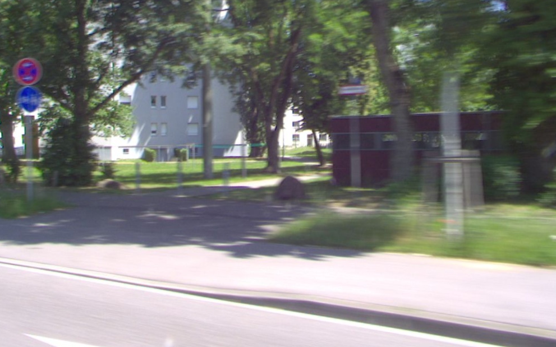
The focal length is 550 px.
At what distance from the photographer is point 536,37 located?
1199 centimetres

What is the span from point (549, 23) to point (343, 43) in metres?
15.6

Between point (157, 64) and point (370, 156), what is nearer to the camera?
point (370, 156)

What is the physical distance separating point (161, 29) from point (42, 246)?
36.0ft

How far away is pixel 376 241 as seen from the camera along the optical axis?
7.82 m

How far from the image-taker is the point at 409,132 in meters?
13.3

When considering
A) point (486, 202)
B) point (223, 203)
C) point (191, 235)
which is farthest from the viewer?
point (223, 203)

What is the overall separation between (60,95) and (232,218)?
445 inches

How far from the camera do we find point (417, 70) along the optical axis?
72.5 ft

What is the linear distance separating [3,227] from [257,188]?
8.89 m

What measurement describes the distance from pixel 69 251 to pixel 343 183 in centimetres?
1109

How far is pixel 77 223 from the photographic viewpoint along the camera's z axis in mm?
10731

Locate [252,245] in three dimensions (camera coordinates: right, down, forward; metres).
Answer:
(-0.39, 1.04, 8.32)

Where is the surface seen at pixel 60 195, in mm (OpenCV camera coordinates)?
(-6269, 624, 15562)

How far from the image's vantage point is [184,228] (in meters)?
9.82

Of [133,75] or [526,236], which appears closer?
[526,236]

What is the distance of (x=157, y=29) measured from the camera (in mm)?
17965

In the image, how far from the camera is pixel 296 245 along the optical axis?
821 centimetres

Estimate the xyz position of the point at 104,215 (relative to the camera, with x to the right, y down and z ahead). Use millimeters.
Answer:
(-3724, 861, 11628)

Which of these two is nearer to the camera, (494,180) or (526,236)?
(526,236)

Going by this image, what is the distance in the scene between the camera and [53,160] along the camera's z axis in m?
18.8

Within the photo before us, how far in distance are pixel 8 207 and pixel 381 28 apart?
932cm

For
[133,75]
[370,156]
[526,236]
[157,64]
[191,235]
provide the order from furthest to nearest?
[133,75] > [157,64] > [370,156] > [191,235] > [526,236]
